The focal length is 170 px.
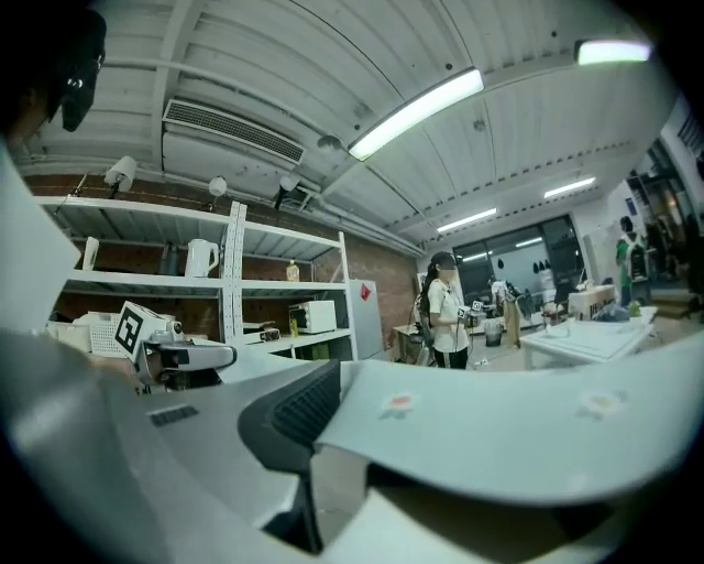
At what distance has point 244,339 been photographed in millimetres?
951

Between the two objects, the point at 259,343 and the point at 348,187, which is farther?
the point at 348,187

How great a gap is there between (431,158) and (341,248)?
1672mm

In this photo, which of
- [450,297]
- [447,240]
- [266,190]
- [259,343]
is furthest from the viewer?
[447,240]

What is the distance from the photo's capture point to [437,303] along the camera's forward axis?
46.22 inches

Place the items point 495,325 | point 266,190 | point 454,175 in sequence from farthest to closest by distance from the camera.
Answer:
1. point 495,325
2. point 454,175
3. point 266,190

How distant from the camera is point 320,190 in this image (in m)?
1.95

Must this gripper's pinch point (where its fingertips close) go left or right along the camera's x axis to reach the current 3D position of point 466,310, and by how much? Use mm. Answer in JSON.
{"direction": "right", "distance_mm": 824}

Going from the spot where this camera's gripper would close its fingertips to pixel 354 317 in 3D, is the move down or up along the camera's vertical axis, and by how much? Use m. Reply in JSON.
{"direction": "down", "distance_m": 0.328}

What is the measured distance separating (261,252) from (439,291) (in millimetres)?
1685

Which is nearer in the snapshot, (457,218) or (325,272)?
(325,272)

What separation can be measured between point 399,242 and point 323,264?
201.2 cm

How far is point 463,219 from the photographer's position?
2.68 meters

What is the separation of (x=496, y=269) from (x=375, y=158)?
13.073 feet

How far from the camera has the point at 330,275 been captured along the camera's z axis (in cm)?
234.2

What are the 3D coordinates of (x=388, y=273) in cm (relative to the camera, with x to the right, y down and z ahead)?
(80.5, -11.3, 349.7)

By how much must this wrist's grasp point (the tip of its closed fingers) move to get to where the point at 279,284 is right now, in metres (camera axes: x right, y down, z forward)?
(-0.492, -0.013, 0.998)

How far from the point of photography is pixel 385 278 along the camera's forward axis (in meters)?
3.36

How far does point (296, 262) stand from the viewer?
6.359 ft

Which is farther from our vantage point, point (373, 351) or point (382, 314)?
point (382, 314)

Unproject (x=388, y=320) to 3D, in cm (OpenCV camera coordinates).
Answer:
(73.3, 80.2, 314.2)

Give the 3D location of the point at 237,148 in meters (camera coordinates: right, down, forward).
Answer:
(-1.006, -1.153, 1.057)

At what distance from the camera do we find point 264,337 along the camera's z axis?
3.439 feet

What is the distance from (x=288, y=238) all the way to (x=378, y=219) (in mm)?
2346

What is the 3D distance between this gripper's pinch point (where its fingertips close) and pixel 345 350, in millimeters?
1565

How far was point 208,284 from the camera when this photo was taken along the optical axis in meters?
0.77

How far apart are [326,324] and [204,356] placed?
4.010 ft
